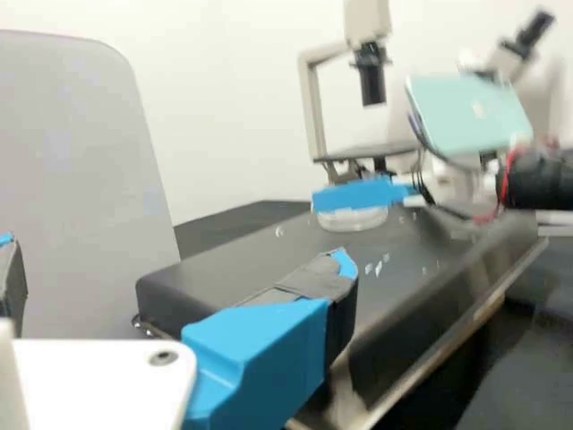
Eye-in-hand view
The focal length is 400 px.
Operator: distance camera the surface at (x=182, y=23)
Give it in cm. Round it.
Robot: About 105 centimeters from the camera.
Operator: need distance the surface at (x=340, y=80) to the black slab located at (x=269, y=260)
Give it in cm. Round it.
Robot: 68 centimeters
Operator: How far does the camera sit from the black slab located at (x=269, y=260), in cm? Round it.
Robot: Looks like 37 centimeters.
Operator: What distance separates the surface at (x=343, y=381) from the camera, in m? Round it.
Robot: Approximately 0.21 meters.
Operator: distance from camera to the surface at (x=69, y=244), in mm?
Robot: It's 349 millimeters away.
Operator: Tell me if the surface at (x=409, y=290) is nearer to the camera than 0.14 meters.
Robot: No.
